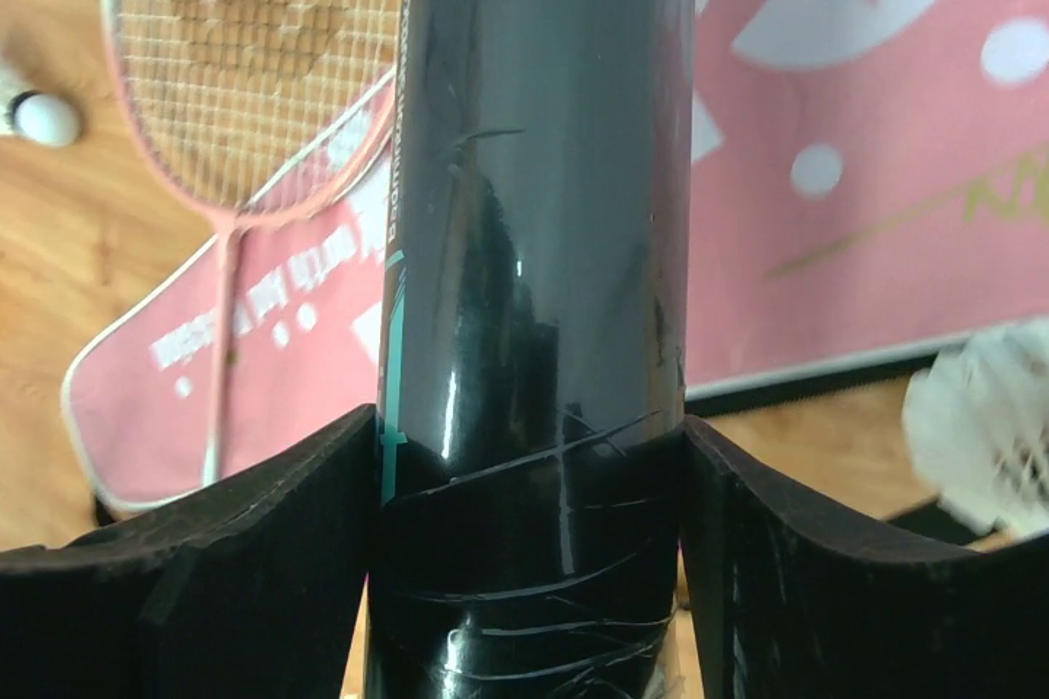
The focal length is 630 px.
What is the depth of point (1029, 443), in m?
0.18
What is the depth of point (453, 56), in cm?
11.3
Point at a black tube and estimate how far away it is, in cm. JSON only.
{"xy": [531, 392], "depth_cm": 10.6}
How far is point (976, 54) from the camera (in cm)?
18.8
